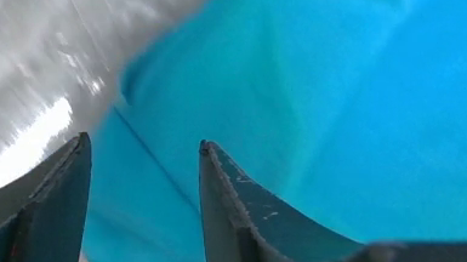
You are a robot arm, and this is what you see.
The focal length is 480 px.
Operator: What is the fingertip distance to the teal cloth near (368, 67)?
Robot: 14.5cm
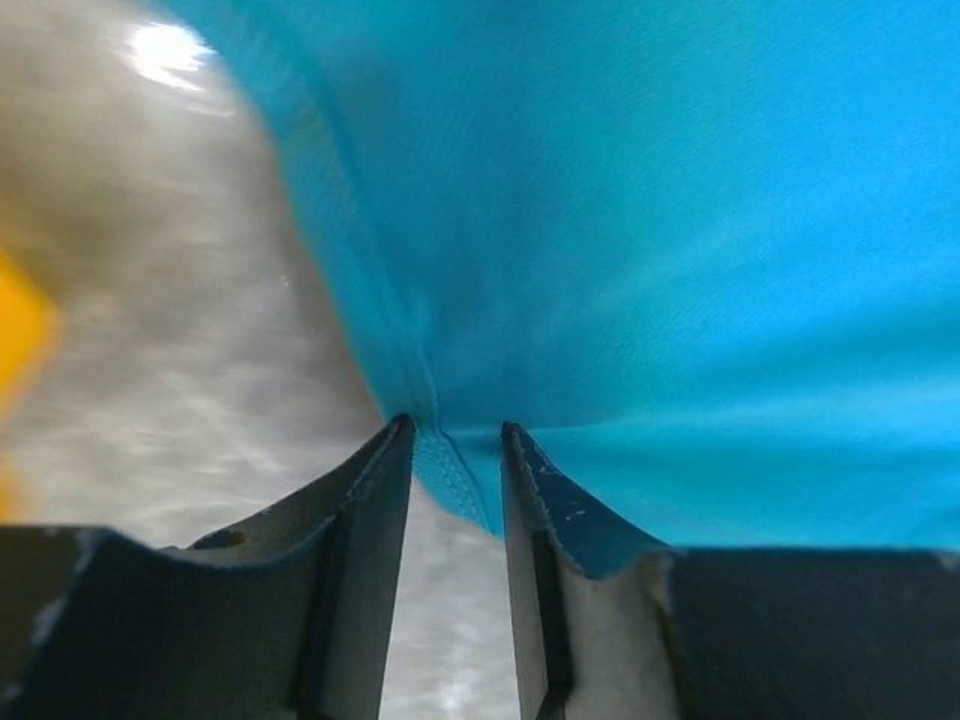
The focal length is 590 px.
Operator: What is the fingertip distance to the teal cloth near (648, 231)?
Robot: 6.7cm
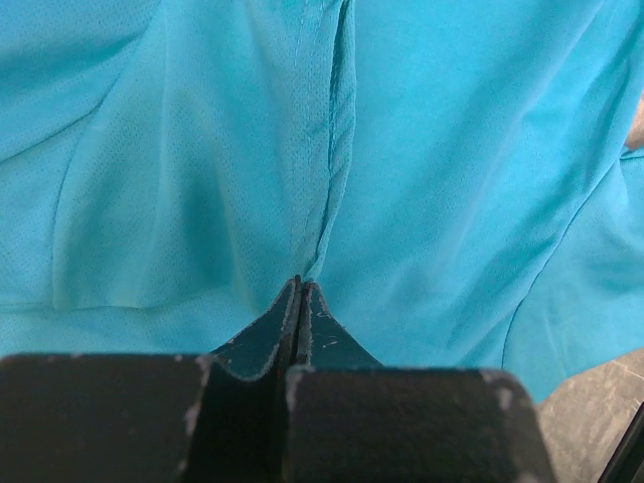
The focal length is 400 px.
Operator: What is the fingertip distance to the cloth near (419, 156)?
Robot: 9.6cm
